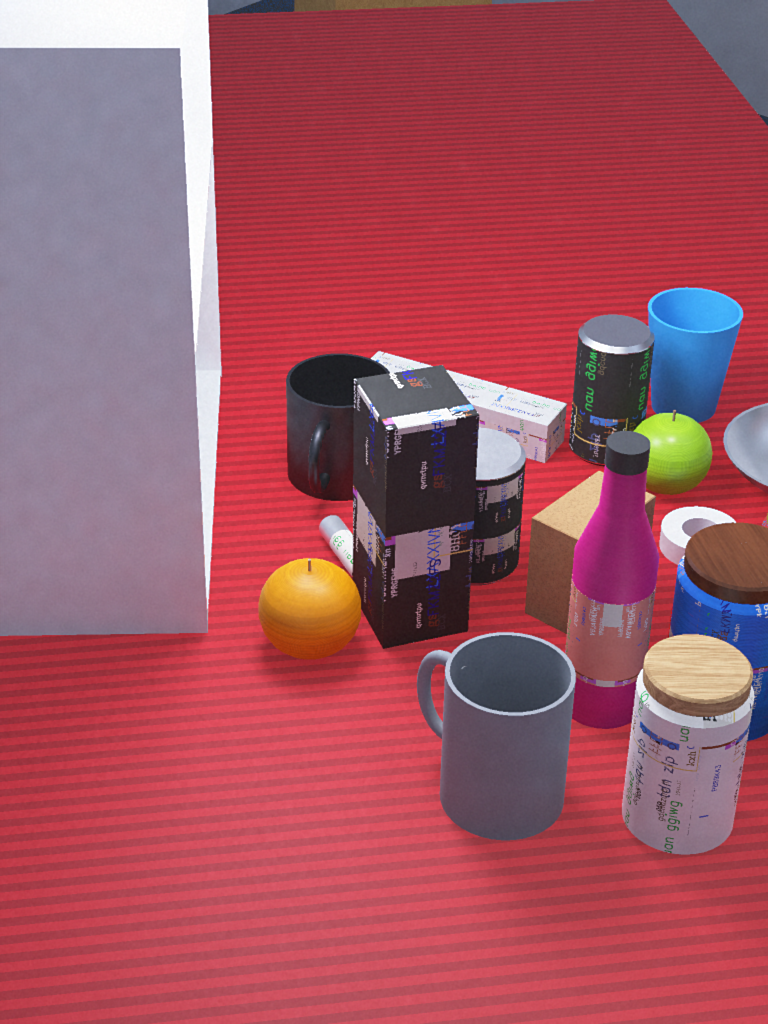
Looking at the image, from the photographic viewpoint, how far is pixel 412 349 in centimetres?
185.0

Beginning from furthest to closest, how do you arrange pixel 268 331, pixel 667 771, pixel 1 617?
1. pixel 268 331
2. pixel 1 617
3. pixel 667 771

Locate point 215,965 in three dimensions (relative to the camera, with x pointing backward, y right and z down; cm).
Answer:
(-119.8, -10.7, 28.8)

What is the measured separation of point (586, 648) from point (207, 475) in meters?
0.437

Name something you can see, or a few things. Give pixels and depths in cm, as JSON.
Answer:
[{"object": "bottle", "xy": [613, 589], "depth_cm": 131.8}, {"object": "mug", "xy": [324, 425], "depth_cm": 157.6}]

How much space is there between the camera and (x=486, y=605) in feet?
4.959

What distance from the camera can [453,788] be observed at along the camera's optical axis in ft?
4.238

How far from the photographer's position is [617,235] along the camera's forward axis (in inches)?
81.24

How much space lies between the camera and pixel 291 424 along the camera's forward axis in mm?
1615

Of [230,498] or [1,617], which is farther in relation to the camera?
[230,498]

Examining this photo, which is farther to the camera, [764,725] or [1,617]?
[1,617]

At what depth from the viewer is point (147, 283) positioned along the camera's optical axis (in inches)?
51.23

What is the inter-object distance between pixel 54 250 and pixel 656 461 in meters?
0.575

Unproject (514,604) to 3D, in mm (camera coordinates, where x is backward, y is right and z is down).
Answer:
(-1513, 105, 74)

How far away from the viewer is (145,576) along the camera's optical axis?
4.735 ft

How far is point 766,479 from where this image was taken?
1.662m

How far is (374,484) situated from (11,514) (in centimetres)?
27.1

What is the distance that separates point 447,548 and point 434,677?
0.099 m
